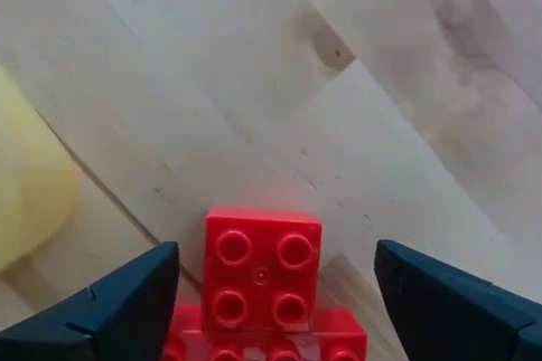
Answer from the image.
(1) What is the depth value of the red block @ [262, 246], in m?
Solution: 0.100 metres
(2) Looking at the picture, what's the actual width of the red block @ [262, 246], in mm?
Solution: 31 millimetres
